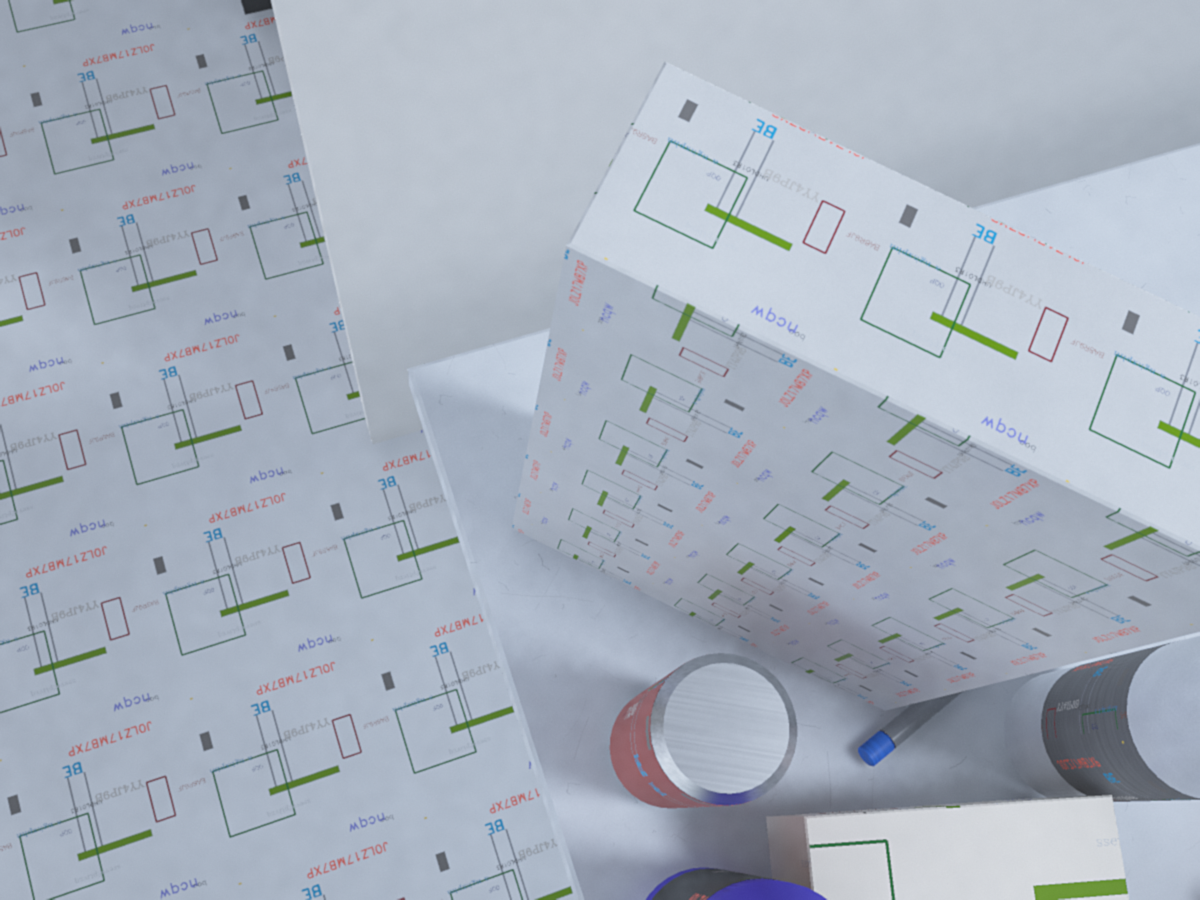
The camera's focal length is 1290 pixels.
Query: How far into the scene is the can seen at (x=705, y=735), counting from the camera (centimeters)? Leave out the unit.
Result: 45
Query: I'd like the distance from the camera to the box seen at (x=859, y=414). (in centimeters) Leave out the unit.
Result: 32
Query: How far is the point at (x=1027, y=732) from me, looking through this camera (centimeters)? Leave out the unit.
Result: 57
Query: What's the camera depth reading for the point at (x=869, y=814) (centimeters)? Leave out the unit.
Result: 52
Query: What's the depth to the point at (x=1011, y=868) (centimeters)? Leave out the unit.
Result: 52
